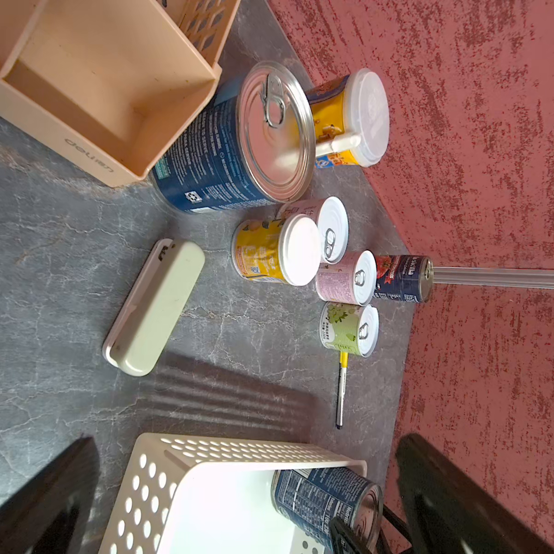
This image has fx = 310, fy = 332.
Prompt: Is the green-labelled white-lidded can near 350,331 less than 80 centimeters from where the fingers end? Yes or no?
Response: yes

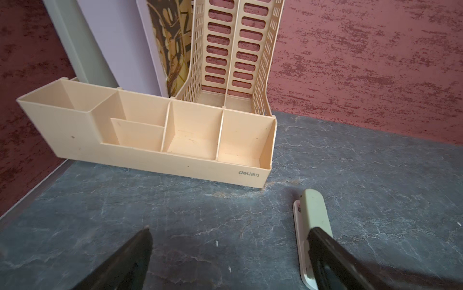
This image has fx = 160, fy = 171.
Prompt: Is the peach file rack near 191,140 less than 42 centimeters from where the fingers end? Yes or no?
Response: yes

